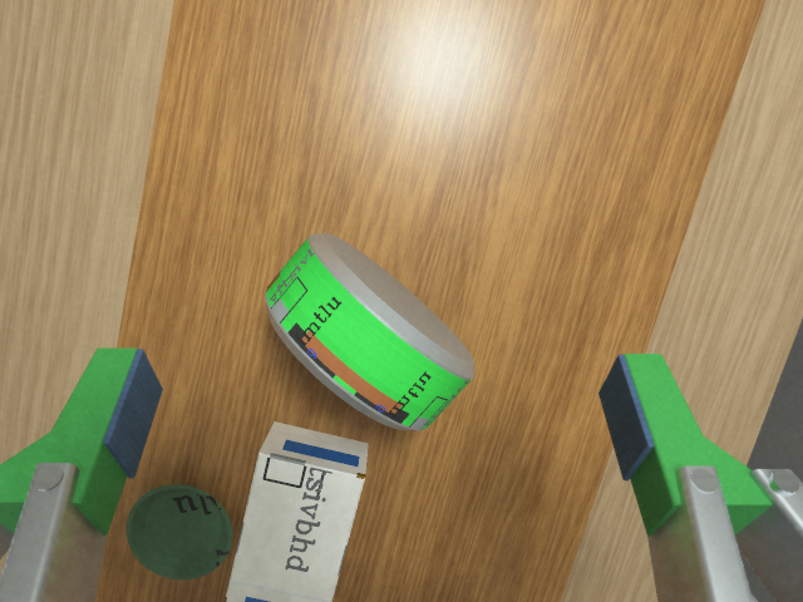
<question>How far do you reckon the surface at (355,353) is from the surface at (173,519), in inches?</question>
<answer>6.7</answer>
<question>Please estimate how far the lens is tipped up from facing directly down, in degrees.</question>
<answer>11</answer>
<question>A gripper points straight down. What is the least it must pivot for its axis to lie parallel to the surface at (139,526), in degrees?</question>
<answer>41</answer>
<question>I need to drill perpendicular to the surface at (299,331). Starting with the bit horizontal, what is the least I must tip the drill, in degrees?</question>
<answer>58</answer>
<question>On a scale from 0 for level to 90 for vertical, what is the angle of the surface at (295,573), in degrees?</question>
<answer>0</answer>
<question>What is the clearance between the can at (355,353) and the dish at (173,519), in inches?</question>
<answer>4.1</answer>
